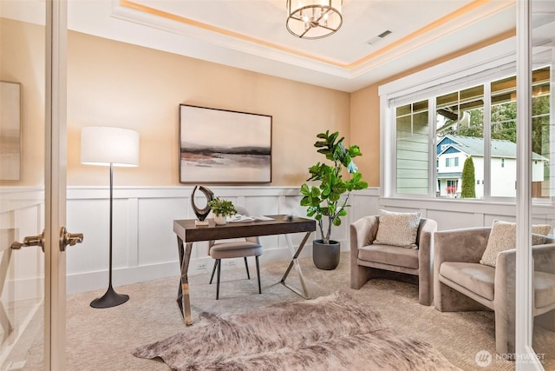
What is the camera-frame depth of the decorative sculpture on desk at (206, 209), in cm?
241.6
